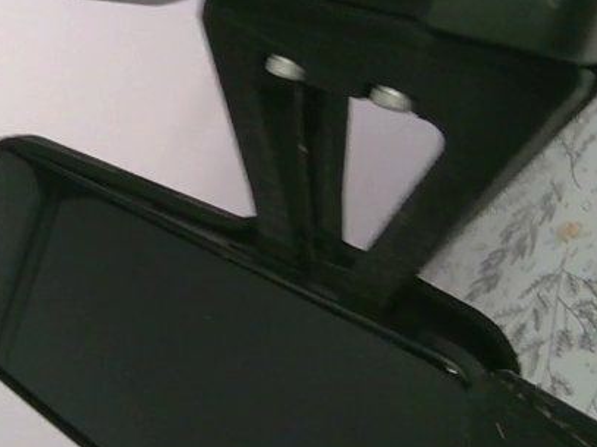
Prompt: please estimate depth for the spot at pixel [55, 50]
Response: ~386 mm

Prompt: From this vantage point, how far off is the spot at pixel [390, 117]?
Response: ~509 mm

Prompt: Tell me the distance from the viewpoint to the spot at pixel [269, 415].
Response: ~146 mm

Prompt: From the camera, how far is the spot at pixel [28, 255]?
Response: ~172 mm

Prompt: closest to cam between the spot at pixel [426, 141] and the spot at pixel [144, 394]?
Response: The spot at pixel [144, 394]

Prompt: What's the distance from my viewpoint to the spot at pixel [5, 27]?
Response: ~370 mm

